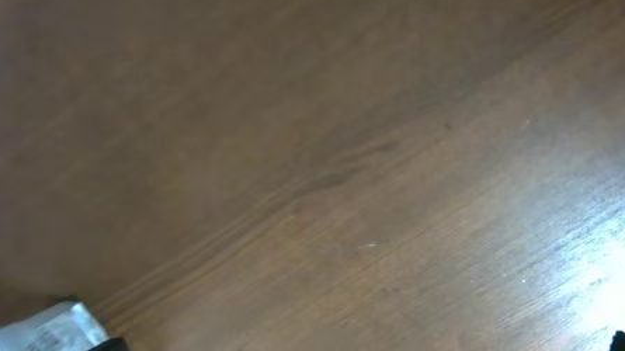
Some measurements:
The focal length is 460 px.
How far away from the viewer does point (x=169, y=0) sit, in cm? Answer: approx. 38.6cm
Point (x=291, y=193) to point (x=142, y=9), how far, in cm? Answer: approx. 19.2cm
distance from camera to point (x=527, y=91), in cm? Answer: approx. 36.0cm
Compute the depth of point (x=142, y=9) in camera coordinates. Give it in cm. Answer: approx. 38.9cm
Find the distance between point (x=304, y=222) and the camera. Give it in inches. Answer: approx. 15.4in
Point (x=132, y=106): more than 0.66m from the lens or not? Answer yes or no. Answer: no
